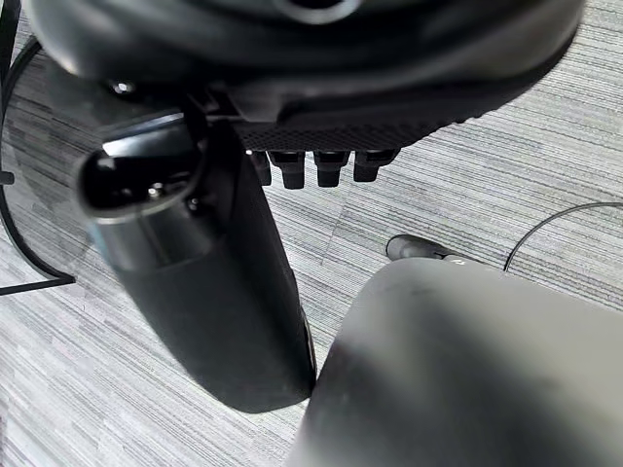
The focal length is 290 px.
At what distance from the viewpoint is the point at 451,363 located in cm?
8.5

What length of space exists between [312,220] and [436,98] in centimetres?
58.8

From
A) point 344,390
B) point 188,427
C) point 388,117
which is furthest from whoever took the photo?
point 188,427

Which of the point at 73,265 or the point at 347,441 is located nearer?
the point at 347,441

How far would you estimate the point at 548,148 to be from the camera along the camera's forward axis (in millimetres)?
504

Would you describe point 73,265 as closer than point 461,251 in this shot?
No

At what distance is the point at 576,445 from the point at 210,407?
0.865 m

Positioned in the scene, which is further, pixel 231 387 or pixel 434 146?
pixel 434 146

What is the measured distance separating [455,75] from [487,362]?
75 millimetres

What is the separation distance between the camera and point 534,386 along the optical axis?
2.98 inches

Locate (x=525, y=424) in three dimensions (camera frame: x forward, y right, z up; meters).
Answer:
(0.068, 0.050, -0.043)

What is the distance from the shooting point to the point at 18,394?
1.060 metres

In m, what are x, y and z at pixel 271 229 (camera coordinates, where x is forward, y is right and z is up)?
(0.060, -0.008, 0.003)

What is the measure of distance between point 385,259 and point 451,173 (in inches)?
8.02

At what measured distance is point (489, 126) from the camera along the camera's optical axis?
52.7 centimetres

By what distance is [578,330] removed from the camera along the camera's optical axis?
3.63 inches

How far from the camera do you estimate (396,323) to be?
0.327 feet

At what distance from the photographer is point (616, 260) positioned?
486mm

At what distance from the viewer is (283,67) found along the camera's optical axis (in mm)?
44

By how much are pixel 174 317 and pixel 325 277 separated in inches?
23.73

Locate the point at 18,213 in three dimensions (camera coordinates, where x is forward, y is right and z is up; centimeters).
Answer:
(97.0, -96.9, 9.8)

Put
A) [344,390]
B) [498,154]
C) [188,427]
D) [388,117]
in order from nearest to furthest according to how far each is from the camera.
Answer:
[388,117], [344,390], [498,154], [188,427]

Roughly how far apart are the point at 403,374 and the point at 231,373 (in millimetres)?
50
